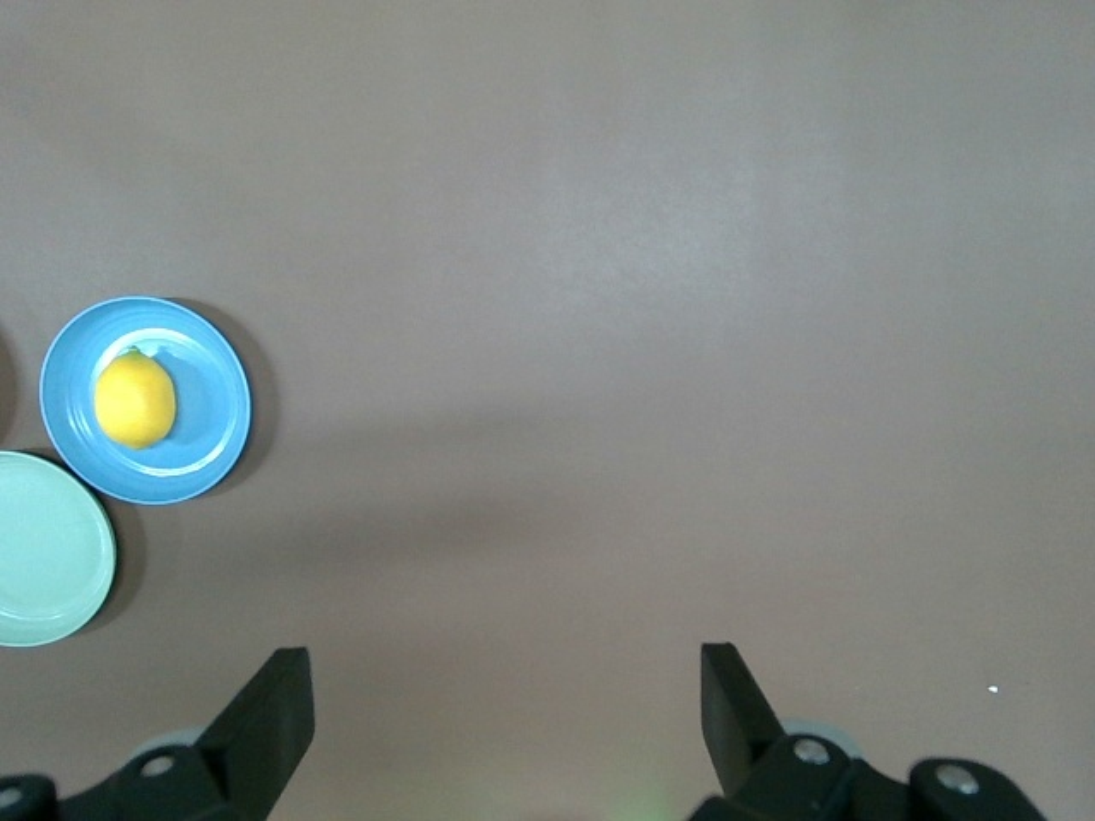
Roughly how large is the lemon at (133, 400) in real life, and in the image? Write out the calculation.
True size ≈ 7.6 cm
Edges: (103, 370), (167, 434)
Size in the image = sqrt((167 - 103)^2 + (434 - 370)^2) = 91 px
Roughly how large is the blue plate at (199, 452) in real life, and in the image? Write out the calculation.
True size ≈ 19.5 cm
Edges: (69, 324), (221, 477)
Size in the image = sqrt((221 - 69)^2 + (477 - 324)^2) = 216 px
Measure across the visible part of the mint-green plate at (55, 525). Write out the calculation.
True size ≈ 17.3 cm
Edges: (58, 467), (58, 638)
Size in the image = 638 - 467 = 171 px
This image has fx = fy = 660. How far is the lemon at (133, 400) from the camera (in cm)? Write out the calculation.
Distance = focal length * true size / size in the image = 660 * 7.6 / 91 = 55.1 cm
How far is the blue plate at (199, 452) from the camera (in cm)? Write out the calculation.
Distance = focal length * true size / size in the image = 660 * 19.5 / 216 = 59.6 cm
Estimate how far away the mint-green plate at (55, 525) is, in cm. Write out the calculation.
Distance = focal length * true size / size in the image = 660 * 17.3 / 171 = 66.8 cm
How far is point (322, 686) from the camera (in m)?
0.68
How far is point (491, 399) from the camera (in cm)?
63.9
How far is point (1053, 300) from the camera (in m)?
0.62
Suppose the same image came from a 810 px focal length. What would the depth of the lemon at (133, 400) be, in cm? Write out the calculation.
Distance = focal length * true size / size in the image = 810 * 7.6 / 91 = 67.6 cm
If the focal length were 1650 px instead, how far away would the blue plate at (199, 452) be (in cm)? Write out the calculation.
Distance = focal length * true size / size in the image = 1650 * 19.5 / 216 = 149.0 cm
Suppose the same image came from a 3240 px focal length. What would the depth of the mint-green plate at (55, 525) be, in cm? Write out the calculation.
Distance = focal length * true size / size in the image = 3240 * 17.3 / 171 = 327.8 cm
